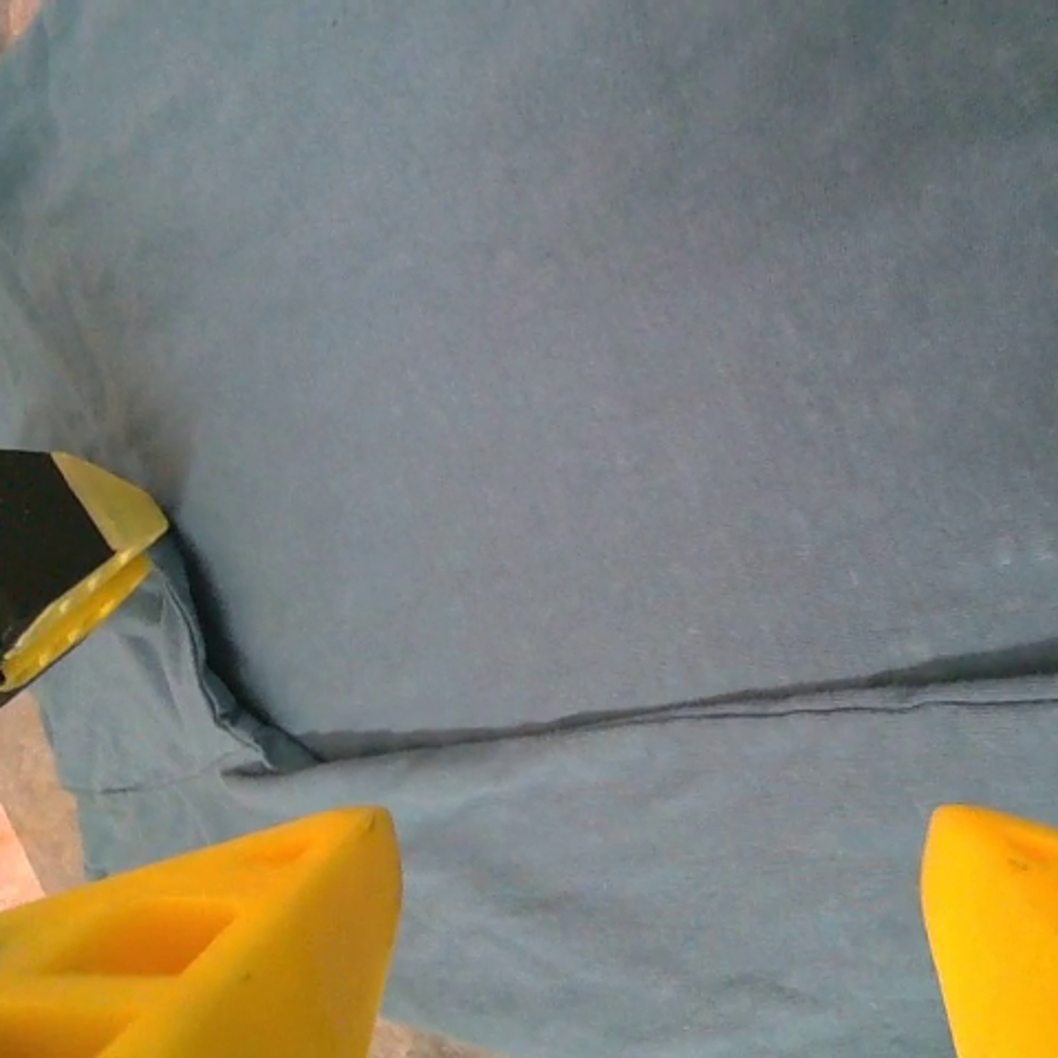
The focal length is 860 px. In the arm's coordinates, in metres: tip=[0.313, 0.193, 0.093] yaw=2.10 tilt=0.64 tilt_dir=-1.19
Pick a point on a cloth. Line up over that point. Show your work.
Cloth: pixel (631, 397)
Spot straight below the gripper: (918, 599)
Offset right in the picture: about -0.060 m
Offset up in the picture: about 0.028 m
Picture right, in the arm's axes = (cos(yaw), sin(yaw)) = (cos(2.10), sin(2.10)) = (-0.505, 0.863)
Picture up, in the arm's axes = (-sin(yaw), cos(yaw)) = (-0.863, -0.505)
Move = offset right * picture right + offset up * picture up = -0.060 * (-0.505, 0.863) + 0.028 * (-0.863, -0.505) = (0.006, -0.066) m
Target = tip + move = (0.313, 0.193) + (0.006, -0.066) = (0.319, 0.127) m
Distance to move = sqrt(0.006^2 + (-0.066)^2) = 0.066 m
Lined up before moving (within 0.02 m)? 0.066 >= 0.02, so no
